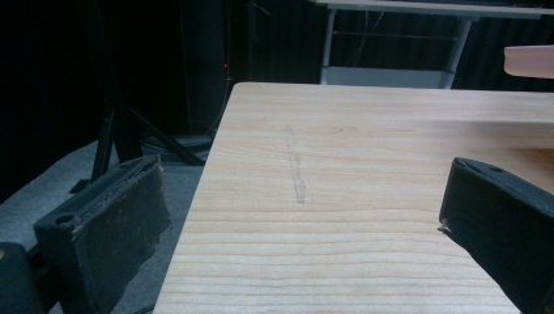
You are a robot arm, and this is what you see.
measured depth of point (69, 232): 56 millimetres
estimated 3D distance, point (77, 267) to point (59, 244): 6 millimetres
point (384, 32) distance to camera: 1298 millimetres
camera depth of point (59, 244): 56 millimetres
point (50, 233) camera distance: 56 millimetres
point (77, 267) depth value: 58 millimetres
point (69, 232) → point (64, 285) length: 13 millimetres
